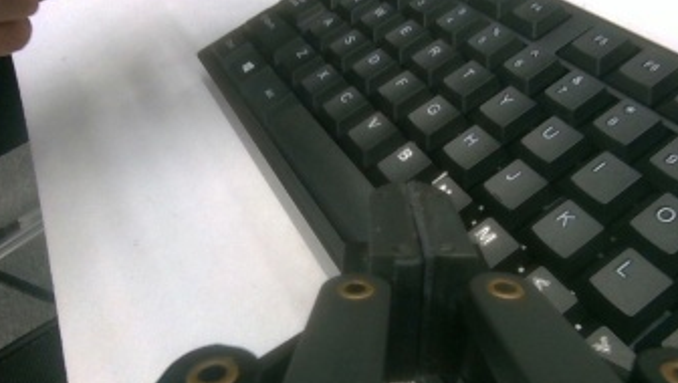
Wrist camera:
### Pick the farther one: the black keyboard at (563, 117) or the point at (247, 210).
the point at (247, 210)

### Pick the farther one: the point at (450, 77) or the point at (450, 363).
the point at (450, 77)

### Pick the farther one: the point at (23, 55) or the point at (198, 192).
the point at (23, 55)

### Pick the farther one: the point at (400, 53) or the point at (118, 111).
the point at (118, 111)

